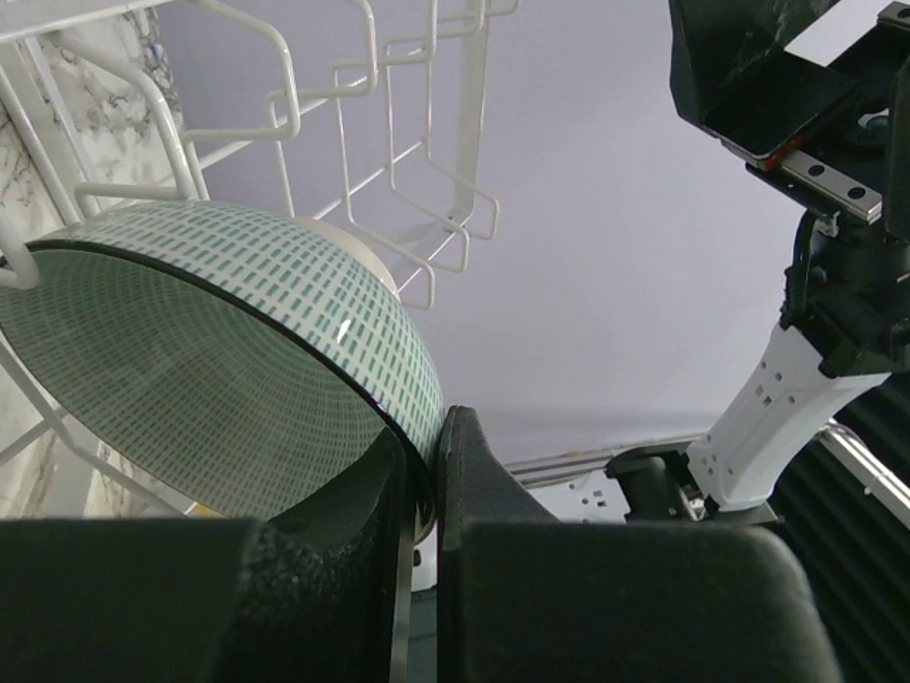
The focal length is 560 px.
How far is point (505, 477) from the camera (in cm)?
9.5
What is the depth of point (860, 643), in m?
2.529
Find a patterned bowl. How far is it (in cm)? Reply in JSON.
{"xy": [222, 345], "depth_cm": 16.6}
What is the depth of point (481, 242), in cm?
65.8
